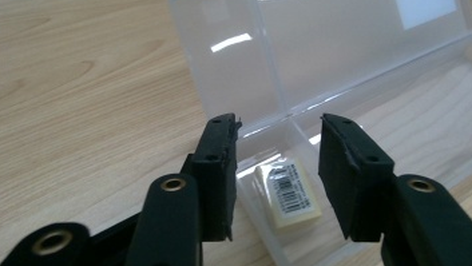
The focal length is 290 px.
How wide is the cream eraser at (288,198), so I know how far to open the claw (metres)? 0.024 metres wide.
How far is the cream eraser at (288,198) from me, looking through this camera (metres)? It's roughly 0.143 metres from the lens.
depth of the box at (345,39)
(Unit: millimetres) Around 173 millimetres.
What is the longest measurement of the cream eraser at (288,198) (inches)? 1.4 inches, roughly.
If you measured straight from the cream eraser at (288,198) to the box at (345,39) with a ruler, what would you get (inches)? Somewhere around 3.9 inches.
